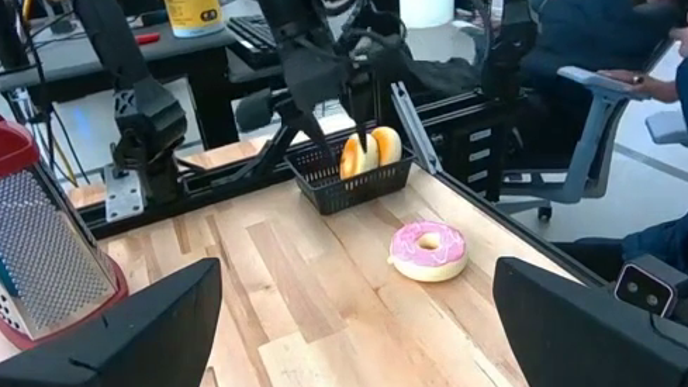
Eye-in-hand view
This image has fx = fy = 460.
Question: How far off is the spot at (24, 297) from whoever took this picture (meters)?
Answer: 0.398 m

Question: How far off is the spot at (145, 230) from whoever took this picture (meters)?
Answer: 0.595 m

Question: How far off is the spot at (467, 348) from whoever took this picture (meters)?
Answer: 0.407 m

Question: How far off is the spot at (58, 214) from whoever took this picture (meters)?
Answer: 0.399 m

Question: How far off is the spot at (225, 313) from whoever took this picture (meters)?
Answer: 0.461 m

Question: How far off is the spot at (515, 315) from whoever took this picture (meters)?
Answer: 0.100 m

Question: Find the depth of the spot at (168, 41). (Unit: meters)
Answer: 0.895 m

